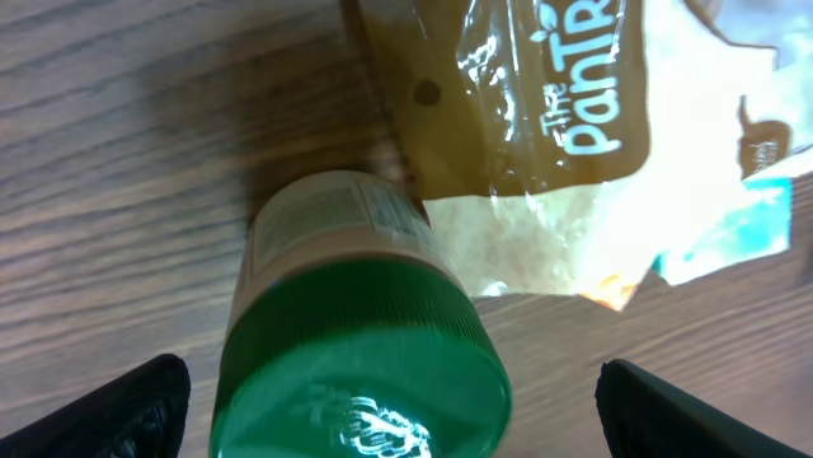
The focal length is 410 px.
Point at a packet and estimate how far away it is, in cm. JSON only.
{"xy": [565, 99], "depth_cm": 10.7}
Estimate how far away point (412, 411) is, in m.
0.088
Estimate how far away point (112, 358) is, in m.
0.162
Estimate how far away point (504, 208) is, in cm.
12.7
